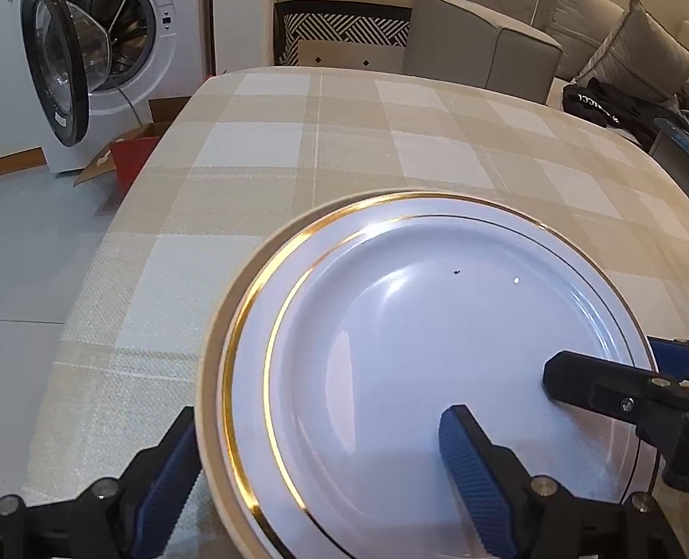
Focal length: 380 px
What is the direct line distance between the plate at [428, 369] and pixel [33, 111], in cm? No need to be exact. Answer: about 139 cm
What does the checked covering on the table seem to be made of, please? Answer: Woven fabric
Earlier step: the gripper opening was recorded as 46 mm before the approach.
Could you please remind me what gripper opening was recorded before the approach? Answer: The recorded gripper opening was 46 mm.
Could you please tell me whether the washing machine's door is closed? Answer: No, it's open.
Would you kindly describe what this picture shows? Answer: Black gripper fingers are around white, gold-rimmed plates on a table with a beige checked cloth, with a washing machine and a sofa in the background.
